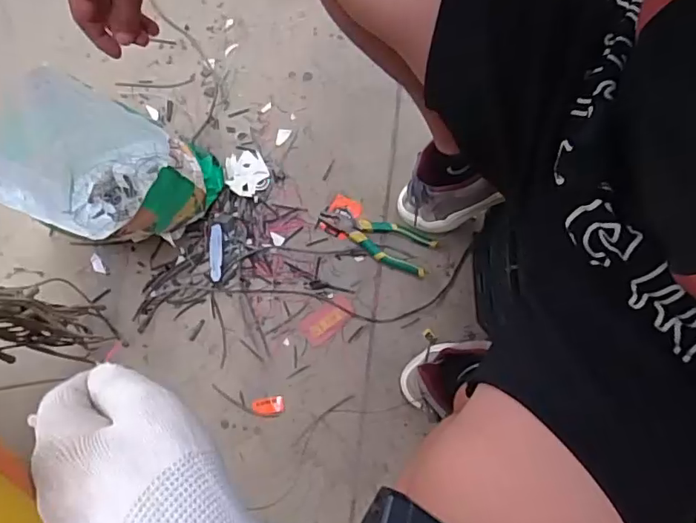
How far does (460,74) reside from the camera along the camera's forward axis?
509mm

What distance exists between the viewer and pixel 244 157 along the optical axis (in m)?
0.895

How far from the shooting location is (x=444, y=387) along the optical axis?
0.663 m

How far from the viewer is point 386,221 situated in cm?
87.8

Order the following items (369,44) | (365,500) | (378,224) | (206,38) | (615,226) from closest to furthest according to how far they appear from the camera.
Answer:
(615,226) → (369,44) → (365,500) → (378,224) → (206,38)

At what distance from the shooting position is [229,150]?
2.991 feet

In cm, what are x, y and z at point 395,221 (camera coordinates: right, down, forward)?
(8.0, -6.7, 86.9)

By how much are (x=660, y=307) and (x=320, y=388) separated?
535 mm

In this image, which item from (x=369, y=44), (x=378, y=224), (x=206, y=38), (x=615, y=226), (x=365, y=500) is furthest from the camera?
(x=206, y=38)

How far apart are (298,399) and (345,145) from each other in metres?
0.434

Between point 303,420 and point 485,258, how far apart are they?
383mm

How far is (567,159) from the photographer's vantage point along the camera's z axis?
440 mm

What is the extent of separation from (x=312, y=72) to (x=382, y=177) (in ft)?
0.772

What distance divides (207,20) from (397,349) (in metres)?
0.692

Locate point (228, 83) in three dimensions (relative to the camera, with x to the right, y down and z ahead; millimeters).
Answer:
(-214, -318, 935)

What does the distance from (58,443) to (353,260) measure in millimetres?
652

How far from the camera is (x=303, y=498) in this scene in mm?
792

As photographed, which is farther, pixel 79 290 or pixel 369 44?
pixel 79 290

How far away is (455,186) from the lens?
0.713 meters

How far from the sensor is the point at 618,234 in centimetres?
39.9

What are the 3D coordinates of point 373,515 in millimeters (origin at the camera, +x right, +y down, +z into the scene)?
(12, 121, 249)

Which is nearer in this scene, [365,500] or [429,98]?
[429,98]

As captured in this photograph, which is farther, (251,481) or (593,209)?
(251,481)
